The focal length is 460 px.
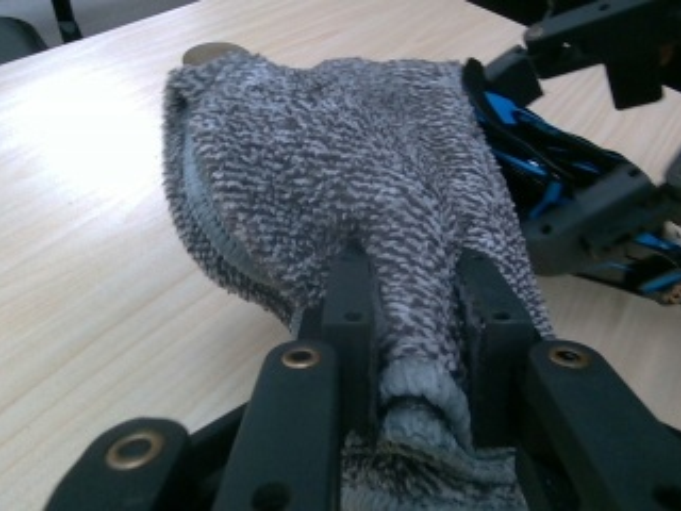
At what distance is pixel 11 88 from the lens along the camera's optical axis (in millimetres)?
306

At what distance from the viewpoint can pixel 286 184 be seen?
0.100 meters

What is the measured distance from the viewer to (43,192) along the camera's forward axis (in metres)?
0.252

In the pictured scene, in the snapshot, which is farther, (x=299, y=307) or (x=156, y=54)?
(x=156, y=54)

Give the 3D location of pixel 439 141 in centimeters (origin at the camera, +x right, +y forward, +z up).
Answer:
(2.6, 12.1, 3.0)

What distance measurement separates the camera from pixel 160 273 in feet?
0.739

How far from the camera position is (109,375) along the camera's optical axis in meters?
0.192

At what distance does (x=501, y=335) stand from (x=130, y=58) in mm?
352

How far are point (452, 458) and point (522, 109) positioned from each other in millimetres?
120

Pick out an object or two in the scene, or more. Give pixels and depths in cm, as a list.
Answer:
- cloth (339, 160): 10.1 cm

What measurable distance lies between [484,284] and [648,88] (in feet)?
0.481

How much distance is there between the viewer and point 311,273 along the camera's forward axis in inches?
3.98

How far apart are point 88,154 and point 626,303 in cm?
30.8

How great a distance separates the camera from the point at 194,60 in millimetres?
346

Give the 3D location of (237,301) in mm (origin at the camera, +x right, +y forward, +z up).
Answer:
(-48, 218, -21)

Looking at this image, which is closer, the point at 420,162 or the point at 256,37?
the point at 420,162

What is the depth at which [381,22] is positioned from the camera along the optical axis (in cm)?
40.2

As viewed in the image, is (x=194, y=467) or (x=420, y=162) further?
(x=420, y=162)
